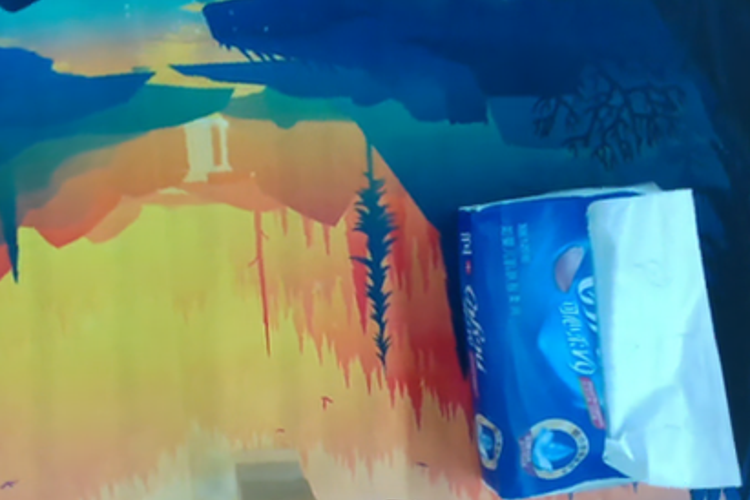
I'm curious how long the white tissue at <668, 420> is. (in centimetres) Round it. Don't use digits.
thirteen centimetres

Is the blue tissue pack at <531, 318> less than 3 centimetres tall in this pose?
no

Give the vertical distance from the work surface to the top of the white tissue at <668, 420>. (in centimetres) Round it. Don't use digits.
seven centimetres

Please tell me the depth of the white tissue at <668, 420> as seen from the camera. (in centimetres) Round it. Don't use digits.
thirty-eight centimetres

